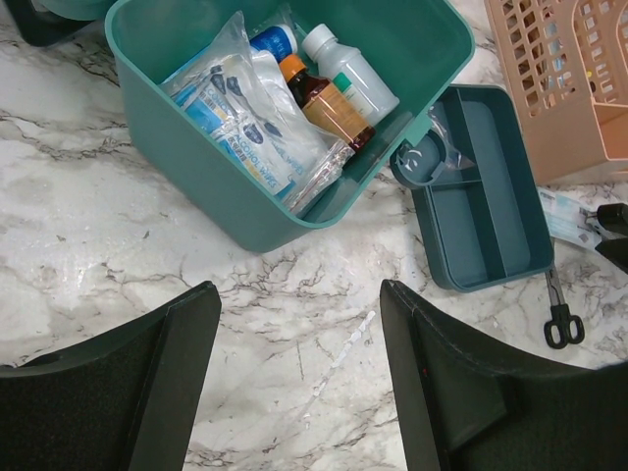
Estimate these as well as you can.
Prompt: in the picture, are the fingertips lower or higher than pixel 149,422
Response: higher

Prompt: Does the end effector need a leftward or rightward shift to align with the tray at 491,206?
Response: right

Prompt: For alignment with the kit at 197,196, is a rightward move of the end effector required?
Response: no

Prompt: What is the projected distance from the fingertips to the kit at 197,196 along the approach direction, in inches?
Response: about 4.9 in

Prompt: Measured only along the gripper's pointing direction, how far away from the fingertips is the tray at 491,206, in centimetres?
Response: about 22.3 cm

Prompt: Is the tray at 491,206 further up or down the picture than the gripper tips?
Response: up

